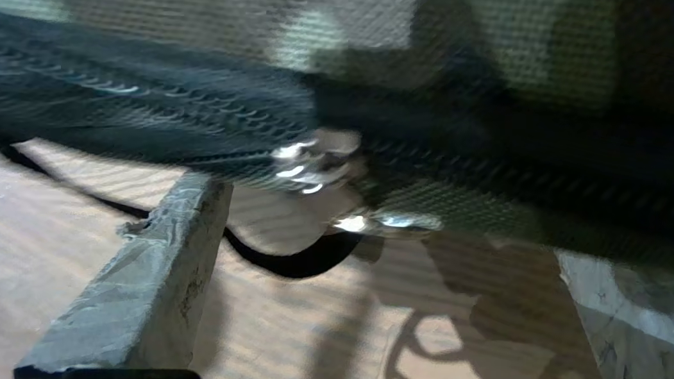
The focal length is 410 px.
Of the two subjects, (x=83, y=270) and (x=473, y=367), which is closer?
(x=473, y=367)

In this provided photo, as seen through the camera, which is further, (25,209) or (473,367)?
(25,209)

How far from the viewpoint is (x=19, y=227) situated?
1.069ft

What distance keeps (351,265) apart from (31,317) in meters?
0.282

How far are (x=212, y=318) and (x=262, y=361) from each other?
45 millimetres

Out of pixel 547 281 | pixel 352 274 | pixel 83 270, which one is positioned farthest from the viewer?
pixel 83 270

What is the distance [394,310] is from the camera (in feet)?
0.787

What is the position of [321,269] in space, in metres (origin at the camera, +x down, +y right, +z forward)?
(0.048, -0.009, 0.251)

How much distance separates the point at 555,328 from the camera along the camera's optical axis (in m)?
0.212

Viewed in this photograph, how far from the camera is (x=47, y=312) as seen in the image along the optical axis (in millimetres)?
333

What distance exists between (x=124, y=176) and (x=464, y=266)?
0.228m

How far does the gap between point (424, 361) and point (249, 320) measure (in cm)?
11.5

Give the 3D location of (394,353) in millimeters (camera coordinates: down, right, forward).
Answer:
(98, 35, 245)

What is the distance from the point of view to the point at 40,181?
0.310 meters

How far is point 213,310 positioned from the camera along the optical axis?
0.282 m

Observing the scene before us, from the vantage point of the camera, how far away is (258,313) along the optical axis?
0.271 meters

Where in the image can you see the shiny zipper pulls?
[316, 163]

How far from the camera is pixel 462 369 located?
23.3 centimetres
